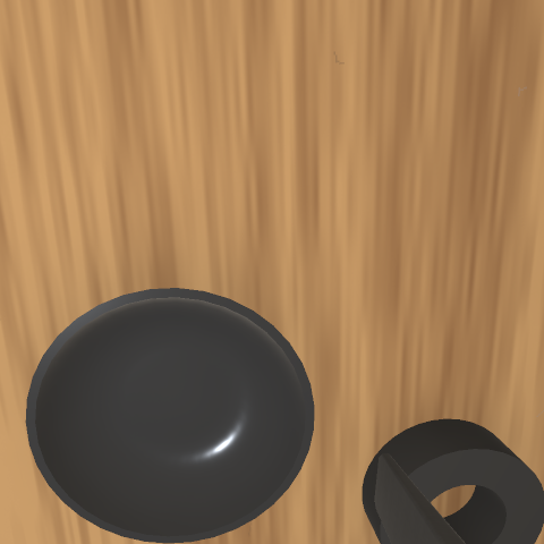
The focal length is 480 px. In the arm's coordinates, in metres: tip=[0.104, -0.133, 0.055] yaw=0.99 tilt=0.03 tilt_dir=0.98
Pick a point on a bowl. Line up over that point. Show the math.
Bowl: pixel (170, 415)
Spot straight below the gripper: (168, 378)
Gap right in the picture: about 0.000 m
Gap up in the picture: about -0.015 m
Picture right, in the arm's axes = (cos(yaw), sin(yaw)) = (cos(0.99), sin(0.99)) = (0.549, 0.836)
Picture up, in the arm's axes = (-sin(yaw), cos(yaw)) = (-0.836, 0.549)
Move = gap right * picture right + gap up * picture up = 0.000 * (0.549, 0.836) + (-0.015) * (-0.836, 0.549) = (0.013, -0.008) m
New position = tip + move = (0.104, -0.133) + (0.013, -0.008) = (0.117, -0.141) m
Distance to move = sqrt(0.013^2 + (-0.008)^2) = 0.015 m
Lined up before the move (within 0.02 m)? 0.015 < 0.02, so yes
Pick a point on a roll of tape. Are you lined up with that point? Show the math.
Roll of tape: pixel (460, 462)
Spot straight below the gripper: (168, 378)
Gap right in the picture: about 0.103 m
Gap up in the picture: about -0.027 m
Picture right, in the arm's axes = (cos(yaw), sin(yaw)) = (cos(0.99), sin(0.99)) = (0.549, 0.836)
Picture up, in the arm's axes = (-sin(yaw), cos(yaw)) = (-0.836, 0.549)
Move = gap right * picture right + gap up * picture up = 0.103 * (0.549, 0.836) + (-0.027) * (-0.836, 0.549) = (0.079, 0.071) m
New position = tip + move = (0.104, -0.133) + (0.079, 0.071) = (0.183, -0.062) m
Distance to move = sqrt(0.079^2 + 0.071^2) = 0.106 m
Lined up (within 0.02 m)? 0.106 >= 0.02, so no
